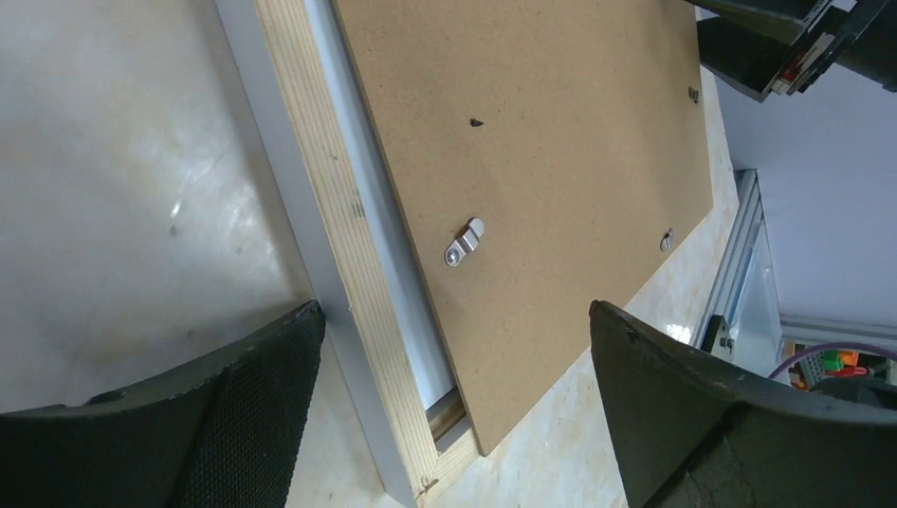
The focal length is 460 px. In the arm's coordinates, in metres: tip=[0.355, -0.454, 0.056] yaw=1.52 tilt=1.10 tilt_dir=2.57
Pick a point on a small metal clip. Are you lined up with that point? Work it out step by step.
Small metal clip: at (465, 243)
Going straight down, the gripper lands at: (412, 308)
Offset right in the image: about 0.018 m
Offset up in the image: about 0.023 m
Image right, in the arm's axes = (cos(yaw), sin(yaw)) = (cos(1.52), sin(1.52)) = (0.051, 0.999)
Image up, in the arm's axes = (-sin(yaw), cos(yaw)) = (-0.999, 0.051)
Move = offset right * image right + offset up * image up = 0.018 * (0.051, 0.999) + 0.023 * (-0.999, 0.051) = (-0.022, 0.019) m
Target = tip + move = (0.355, -0.454) + (-0.022, 0.019) = (0.333, -0.435) m
Distance to move = sqrt((-0.022)^2 + 0.019^2) = 0.029 m
Lined up (within 0.02 m)? 0.029 >= 0.02, so no
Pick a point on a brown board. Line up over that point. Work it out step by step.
Brown board: at (578, 171)
Going straight down, the gripper lands at: (412, 308)
Offset right in the image: about 0.102 m
Offset up in the image: about 0.062 m
Image right, in the arm's axes = (cos(yaw), sin(yaw)) = (cos(1.52), sin(1.52)) = (0.051, 0.999)
Image up, in the arm's axes = (-sin(yaw), cos(yaw)) = (-0.999, 0.051)
Move = offset right * image right + offset up * image up = 0.102 * (0.051, 0.999) + 0.062 * (-0.999, 0.051) = (-0.057, 0.105) m
Target = tip + move = (0.355, -0.454) + (-0.057, 0.105) = (0.298, -0.349) m
Distance to move = sqrt((-0.057)^2 + 0.105^2) = 0.119 m
Lined up to begin with (within 0.02 m)? 0.119 >= 0.02, so no
